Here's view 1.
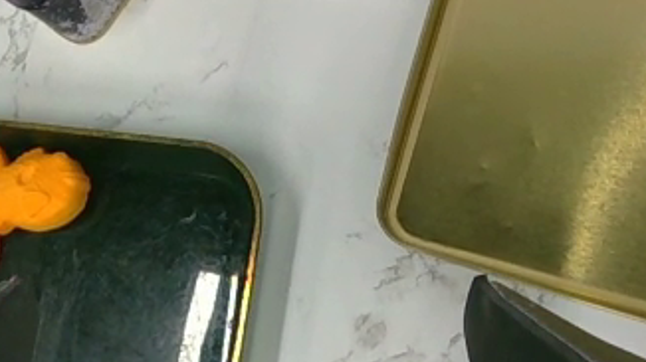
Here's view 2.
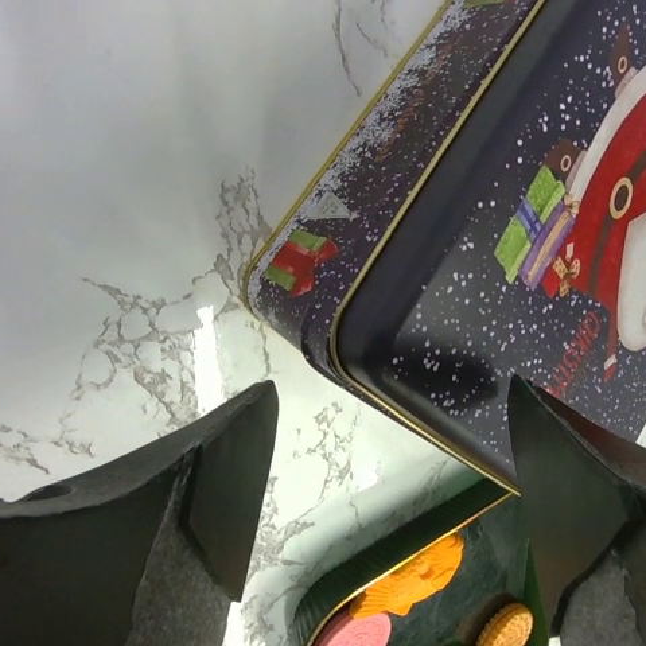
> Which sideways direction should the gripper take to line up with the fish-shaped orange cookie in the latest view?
right
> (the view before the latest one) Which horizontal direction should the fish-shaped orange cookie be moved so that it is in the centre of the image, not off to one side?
right
